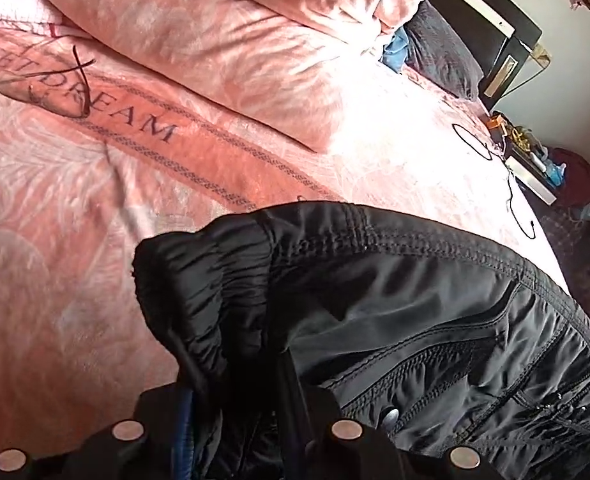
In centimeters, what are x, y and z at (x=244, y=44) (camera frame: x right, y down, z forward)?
(-6.2, -27.6, 50.3)

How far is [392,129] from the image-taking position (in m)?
0.861

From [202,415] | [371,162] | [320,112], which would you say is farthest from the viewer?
[371,162]

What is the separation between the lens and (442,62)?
1.407 meters

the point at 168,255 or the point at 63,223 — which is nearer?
the point at 168,255

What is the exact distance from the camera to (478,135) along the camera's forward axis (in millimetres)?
1354

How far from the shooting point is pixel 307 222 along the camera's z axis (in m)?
0.136

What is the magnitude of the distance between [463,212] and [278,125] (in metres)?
0.454

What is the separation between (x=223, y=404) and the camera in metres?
0.113

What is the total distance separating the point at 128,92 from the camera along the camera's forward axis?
1.568 feet

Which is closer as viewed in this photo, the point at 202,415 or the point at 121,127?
the point at 202,415

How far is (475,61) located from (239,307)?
6.126 ft

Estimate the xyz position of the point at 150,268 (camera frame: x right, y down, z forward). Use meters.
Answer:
(-0.044, 0.008, 0.114)

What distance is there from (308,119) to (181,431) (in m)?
0.532

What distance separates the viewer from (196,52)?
49.7cm

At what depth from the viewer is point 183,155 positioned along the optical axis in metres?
0.448

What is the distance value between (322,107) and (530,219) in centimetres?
87.8

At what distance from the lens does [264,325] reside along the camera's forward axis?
0.123 meters

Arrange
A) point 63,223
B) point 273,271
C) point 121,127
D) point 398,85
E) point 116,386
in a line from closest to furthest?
point 273,271
point 116,386
point 63,223
point 121,127
point 398,85

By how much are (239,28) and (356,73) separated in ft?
0.711

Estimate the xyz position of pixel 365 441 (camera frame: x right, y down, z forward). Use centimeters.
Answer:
(1.6, 4.1, 7.3)

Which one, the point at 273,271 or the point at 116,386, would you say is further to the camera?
the point at 116,386

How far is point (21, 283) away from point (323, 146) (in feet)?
1.527
